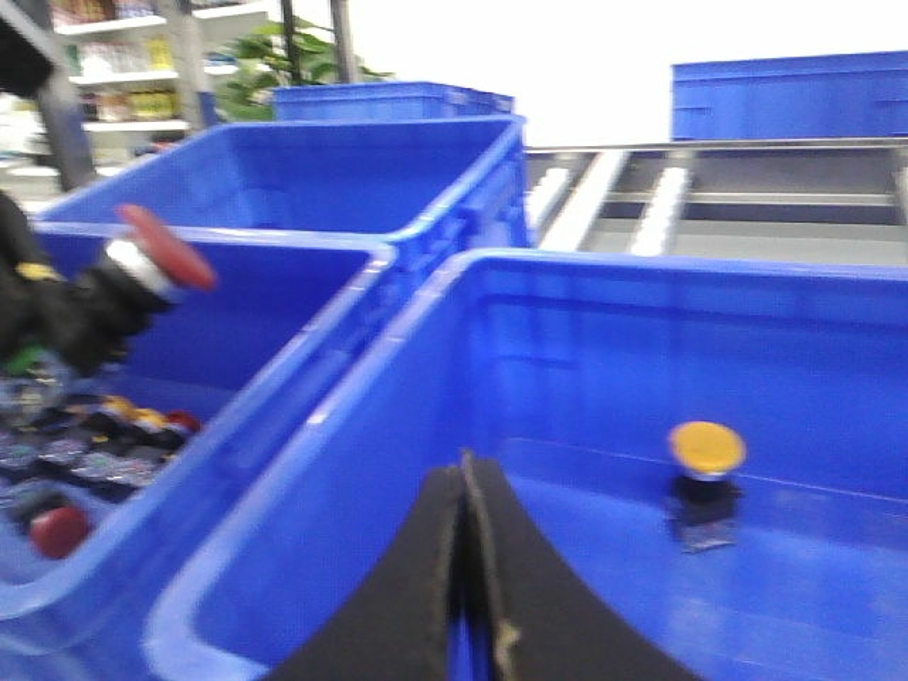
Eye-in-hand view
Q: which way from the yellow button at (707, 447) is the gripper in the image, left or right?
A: Left.
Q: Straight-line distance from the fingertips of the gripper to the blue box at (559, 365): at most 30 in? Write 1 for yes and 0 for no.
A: 1
